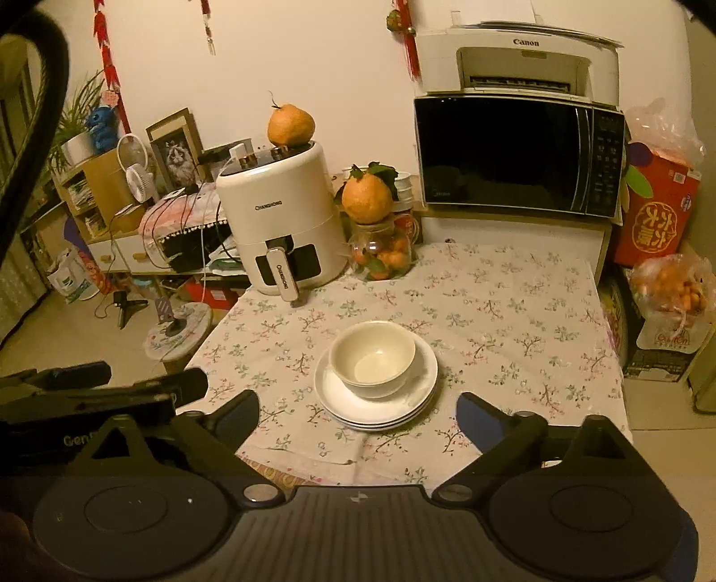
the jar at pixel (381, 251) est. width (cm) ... 13.2
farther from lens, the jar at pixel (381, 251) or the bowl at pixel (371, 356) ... jar
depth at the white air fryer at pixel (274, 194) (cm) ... 58.2
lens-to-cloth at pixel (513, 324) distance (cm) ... 54.7
